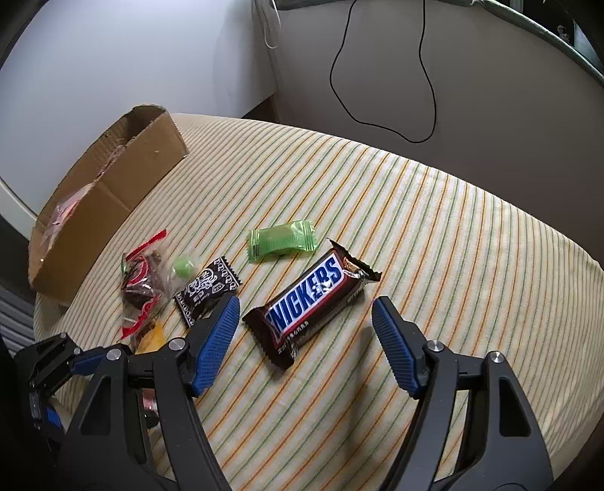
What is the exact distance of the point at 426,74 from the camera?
0.308 meters

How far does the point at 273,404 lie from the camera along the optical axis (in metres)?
0.106

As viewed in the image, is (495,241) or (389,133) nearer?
(495,241)

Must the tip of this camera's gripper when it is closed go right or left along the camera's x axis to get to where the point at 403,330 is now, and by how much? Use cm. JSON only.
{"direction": "right", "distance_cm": 3.9}

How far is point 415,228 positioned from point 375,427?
12.7cm

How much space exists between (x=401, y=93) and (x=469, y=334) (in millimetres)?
448

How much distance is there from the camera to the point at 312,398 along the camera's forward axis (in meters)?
0.106

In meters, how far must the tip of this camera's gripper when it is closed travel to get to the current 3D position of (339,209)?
0.072

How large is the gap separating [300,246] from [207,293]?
67mm

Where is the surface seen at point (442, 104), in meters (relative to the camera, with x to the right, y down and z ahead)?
(0.272, -0.265, 0.341)

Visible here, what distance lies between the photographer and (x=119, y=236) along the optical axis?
191 millimetres

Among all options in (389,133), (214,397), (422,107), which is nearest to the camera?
(214,397)

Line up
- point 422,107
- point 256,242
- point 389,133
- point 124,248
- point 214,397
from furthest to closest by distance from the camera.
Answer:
point 389,133 > point 422,107 > point 124,248 > point 256,242 > point 214,397

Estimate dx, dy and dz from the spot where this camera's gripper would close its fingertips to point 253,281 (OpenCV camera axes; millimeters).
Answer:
(-33, -10, 17)

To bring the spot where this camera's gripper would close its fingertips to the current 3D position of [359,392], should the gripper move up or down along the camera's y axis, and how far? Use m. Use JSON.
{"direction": "down", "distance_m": 0.045}

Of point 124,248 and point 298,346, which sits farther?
point 124,248

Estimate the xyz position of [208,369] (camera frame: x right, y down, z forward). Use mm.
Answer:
(-36, 48, 72)

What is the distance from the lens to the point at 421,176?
16.7 centimetres

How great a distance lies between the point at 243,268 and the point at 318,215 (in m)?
0.063

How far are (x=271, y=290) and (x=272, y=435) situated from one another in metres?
0.090

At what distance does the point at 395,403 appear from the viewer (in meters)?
0.097

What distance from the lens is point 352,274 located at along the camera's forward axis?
0.391 ft

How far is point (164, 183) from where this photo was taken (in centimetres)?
21.7

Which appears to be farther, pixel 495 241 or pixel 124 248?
pixel 124 248

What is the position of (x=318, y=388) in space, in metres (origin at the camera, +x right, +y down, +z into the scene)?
(0.008, 0.080, 0.109)

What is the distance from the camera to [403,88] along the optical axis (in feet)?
1.177

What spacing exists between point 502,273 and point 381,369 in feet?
0.350
